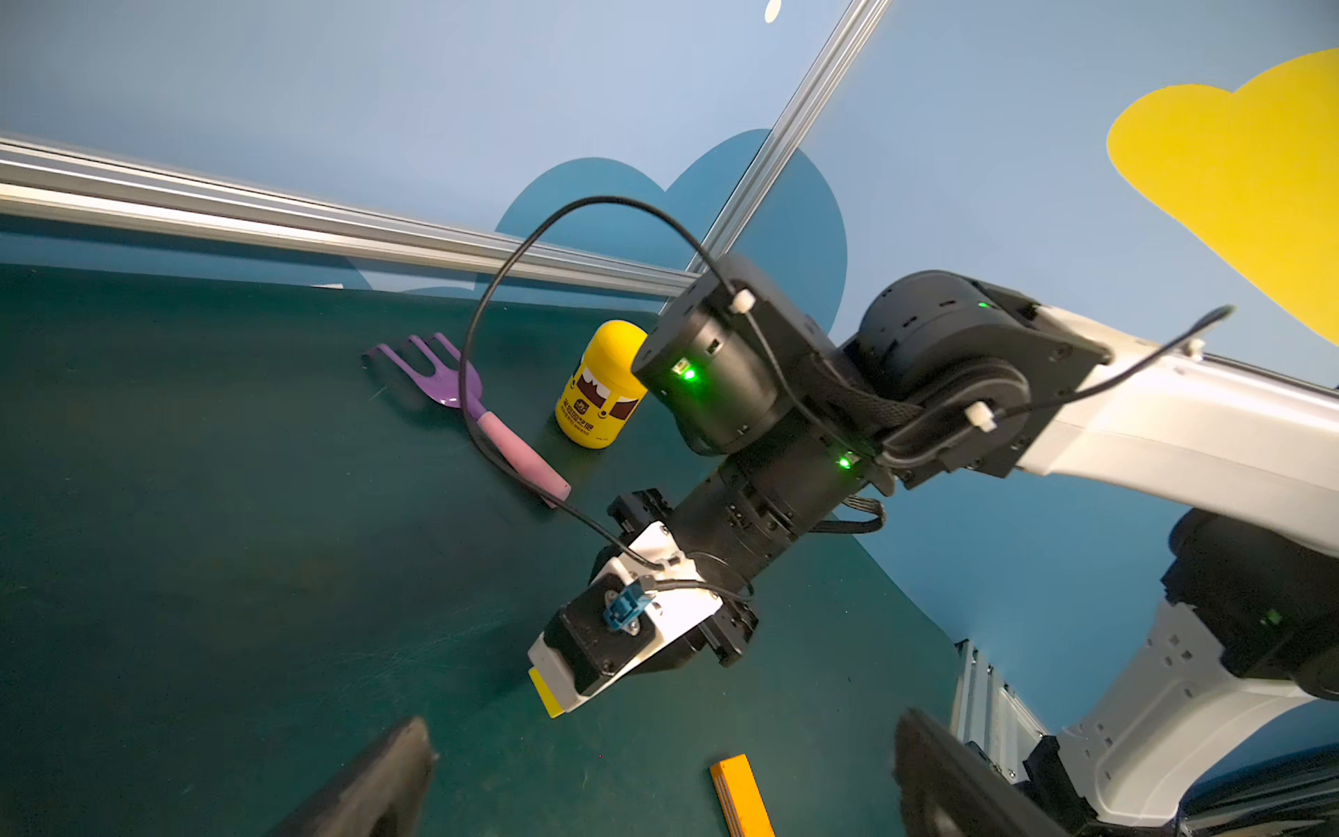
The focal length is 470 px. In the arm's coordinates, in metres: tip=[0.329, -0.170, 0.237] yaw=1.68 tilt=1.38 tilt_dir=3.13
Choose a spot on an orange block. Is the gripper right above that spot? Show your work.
Orange block: at (740, 798)
Spot straight below the gripper: below the picture
Gap right in the picture ≈ 0.199 m
Gap up in the picture ≈ 0.064 m
Picture right, in the arm's axes = (cos(yaw), sin(yaw)) = (cos(1.68), sin(1.68)) = (-0.109, 0.994)
Picture up, in the arm's axes = (-sin(yaw), cos(yaw)) = (-0.994, -0.109)
Move = gap right * picture right + gap up * picture up = 0.199 * (-0.109, 0.994) + 0.064 * (-0.994, -0.109) = (-0.085, 0.191) m
Goal = tip + move = (0.329, -0.170) + (-0.085, 0.191) = (0.244, 0.021) m
Distance to move = sqrt((-0.085)^2 + 0.191^2) = 0.209 m
Lined up (within 0.02 m)? 0.209 >= 0.02, so no
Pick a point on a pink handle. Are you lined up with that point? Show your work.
Pink handle: at (524, 454)
Spot straight below the gripper: below the picture
Gap right in the picture ≈ -0.014 m
Gap up in the picture ≈ 0.263 m
Picture right, in the arm's axes = (cos(yaw), sin(yaw)) = (cos(1.68), sin(1.68)) = (-0.109, 0.994)
Picture up, in the arm's axes = (-sin(yaw), cos(yaw)) = (-0.994, -0.109)
Move = gap right * picture right + gap up * picture up = -0.014 * (-0.109, 0.994) + 0.263 * (-0.994, -0.109) = (-0.260, -0.043) m
Goal = tip + move = (0.329, -0.170) + (-0.260, -0.043) = (0.069, -0.213) m
Distance to move = sqrt((-0.260)^2 + (-0.043)^2) = 0.264 m
Lined up (within 0.02 m)? 0.264 >= 0.02, so no
